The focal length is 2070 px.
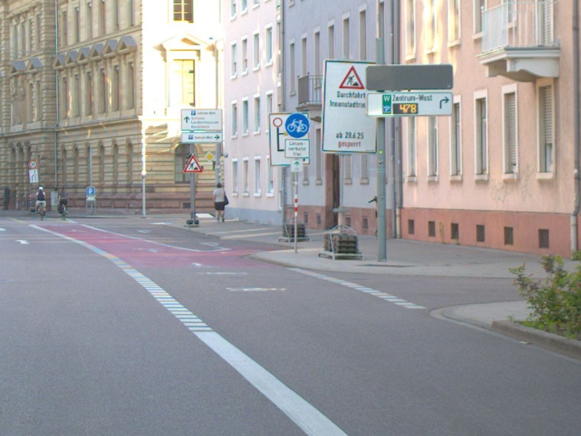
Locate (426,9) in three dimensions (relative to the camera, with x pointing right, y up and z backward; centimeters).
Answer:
(383, 584, -5865)

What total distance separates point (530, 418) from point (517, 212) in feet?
111

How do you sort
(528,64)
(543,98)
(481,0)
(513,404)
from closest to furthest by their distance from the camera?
(513,404) → (528,64) → (543,98) → (481,0)

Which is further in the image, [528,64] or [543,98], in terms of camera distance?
[543,98]

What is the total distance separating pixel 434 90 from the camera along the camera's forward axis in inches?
1691

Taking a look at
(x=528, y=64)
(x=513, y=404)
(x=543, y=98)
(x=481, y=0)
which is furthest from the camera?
(x=481, y=0)

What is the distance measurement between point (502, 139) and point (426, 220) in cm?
881

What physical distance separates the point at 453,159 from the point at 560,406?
134ft

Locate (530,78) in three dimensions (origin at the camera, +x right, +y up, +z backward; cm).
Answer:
(515, 298, -4474)

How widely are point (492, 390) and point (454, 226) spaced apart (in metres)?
38.8

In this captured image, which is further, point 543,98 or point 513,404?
point 543,98

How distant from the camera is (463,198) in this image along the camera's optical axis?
54.0m

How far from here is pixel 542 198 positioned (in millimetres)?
45915

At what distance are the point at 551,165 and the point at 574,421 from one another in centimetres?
3134

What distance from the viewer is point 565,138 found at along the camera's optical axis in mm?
44535

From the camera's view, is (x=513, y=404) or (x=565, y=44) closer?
(x=513, y=404)

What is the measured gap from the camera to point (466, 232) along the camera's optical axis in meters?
53.5

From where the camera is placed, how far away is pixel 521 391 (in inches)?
639

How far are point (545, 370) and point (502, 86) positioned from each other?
1258 inches

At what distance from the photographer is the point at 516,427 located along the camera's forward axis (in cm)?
1380

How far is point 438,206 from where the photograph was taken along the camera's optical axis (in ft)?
188

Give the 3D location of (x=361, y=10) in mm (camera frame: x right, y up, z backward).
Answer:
(2330, 6810, -68650)

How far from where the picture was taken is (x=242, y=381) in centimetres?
1643
